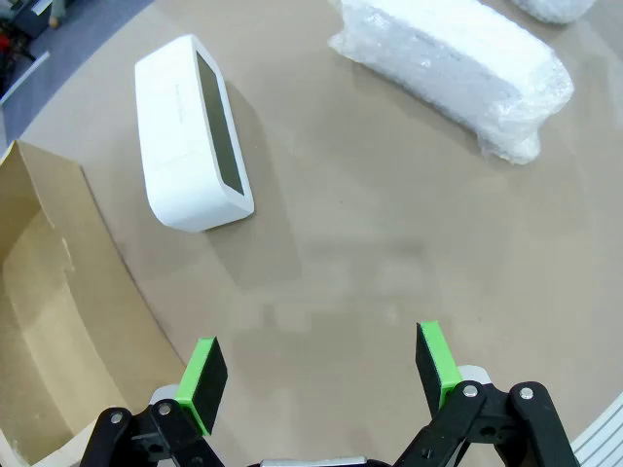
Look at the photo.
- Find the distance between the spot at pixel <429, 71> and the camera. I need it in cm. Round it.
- 21 centimetres
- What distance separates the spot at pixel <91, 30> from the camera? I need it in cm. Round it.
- 156 centimetres
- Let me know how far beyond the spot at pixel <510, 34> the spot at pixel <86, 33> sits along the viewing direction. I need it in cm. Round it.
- 140 centimetres
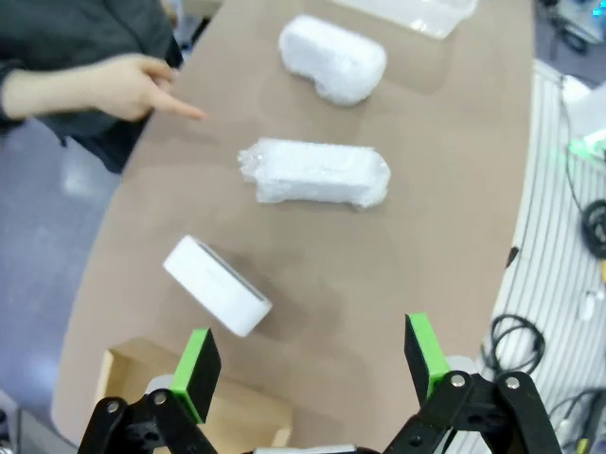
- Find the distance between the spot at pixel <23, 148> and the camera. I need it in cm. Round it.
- 148 centimetres
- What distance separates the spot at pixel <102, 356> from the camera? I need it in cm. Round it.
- 44 centimetres
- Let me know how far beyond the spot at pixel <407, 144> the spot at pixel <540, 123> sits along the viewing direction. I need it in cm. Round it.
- 16 centimetres
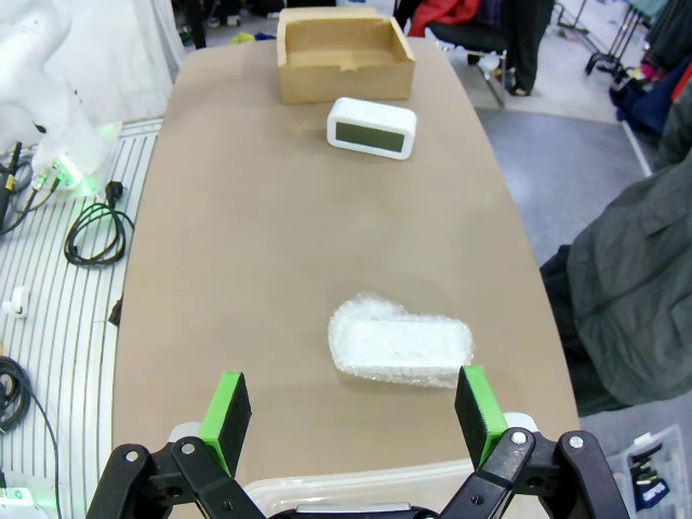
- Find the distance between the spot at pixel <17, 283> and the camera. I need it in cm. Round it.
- 63 centimetres
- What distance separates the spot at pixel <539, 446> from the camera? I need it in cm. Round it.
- 9 centimetres
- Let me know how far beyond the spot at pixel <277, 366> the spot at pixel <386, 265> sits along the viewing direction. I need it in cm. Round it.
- 7 centimetres
